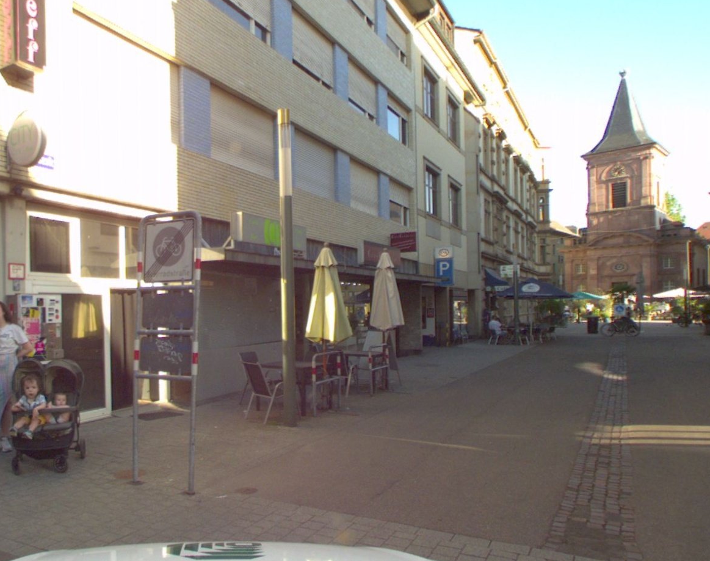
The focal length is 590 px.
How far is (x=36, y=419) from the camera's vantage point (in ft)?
17.8

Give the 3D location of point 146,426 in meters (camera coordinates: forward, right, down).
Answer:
(7.68, -2.89, 1.99)

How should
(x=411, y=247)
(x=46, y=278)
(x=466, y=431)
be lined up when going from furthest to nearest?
(x=411, y=247) > (x=466, y=431) > (x=46, y=278)

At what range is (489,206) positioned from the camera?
37084 mm

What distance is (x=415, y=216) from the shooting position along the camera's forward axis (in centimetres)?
2254

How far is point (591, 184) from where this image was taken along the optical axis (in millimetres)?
88995

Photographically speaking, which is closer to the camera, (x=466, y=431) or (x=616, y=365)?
(x=466, y=431)

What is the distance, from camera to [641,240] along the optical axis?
281 ft

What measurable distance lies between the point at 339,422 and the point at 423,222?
1611 cm

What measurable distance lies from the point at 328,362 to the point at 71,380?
15.5 feet

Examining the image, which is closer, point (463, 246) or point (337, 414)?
point (337, 414)

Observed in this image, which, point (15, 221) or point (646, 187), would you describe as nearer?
point (15, 221)

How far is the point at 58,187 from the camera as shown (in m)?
7.17

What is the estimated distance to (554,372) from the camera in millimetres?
16922

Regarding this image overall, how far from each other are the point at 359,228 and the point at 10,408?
12.2 meters

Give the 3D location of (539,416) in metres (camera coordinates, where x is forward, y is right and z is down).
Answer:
(9.70, 2.60, 2.03)

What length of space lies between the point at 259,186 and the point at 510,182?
34500 millimetres

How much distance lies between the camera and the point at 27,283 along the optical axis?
23.0 feet

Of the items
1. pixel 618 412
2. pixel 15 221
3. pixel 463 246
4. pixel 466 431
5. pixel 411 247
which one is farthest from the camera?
pixel 463 246

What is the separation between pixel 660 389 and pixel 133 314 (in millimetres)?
10462

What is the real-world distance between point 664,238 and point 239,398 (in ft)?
271

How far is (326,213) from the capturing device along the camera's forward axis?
1521cm

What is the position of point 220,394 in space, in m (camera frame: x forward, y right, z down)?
(10.40, -2.47, 2.04)
